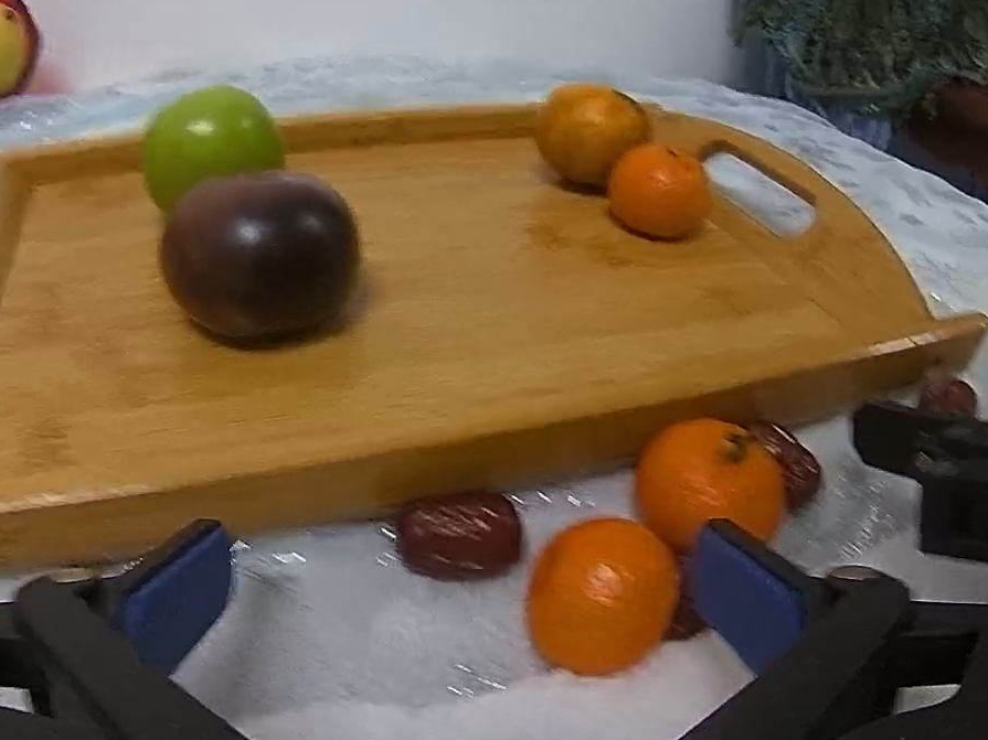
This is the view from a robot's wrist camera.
What depth does the camera see the green apple at?
1) 30.0 centimeters
2) 16.0 centimeters
1) 30.0 centimeters
Depth to the bamboo tray, please.
1) 39.9 centimeters
2) 26.7 centimeters
3) 17.9 centimeters
4) 59.5 centimeters
2) 26.7 centimeters
How wide is the dark purple fruit located at (255, 248) where the fingers would close on it?
1) 12.1 centimeters
2) 6.1 centimeters
3) 46.9 centimeters
4) 23.8 centimeters
2) 6.1 centimeters
Depth estimate for the dark purple fruit located at (255, 248), please.
1) 47.2 centimeters
2) 95.6 centimeters
3) 193.6 centimeters
4) 23.3 centimeters
4) 23.3 centimeters
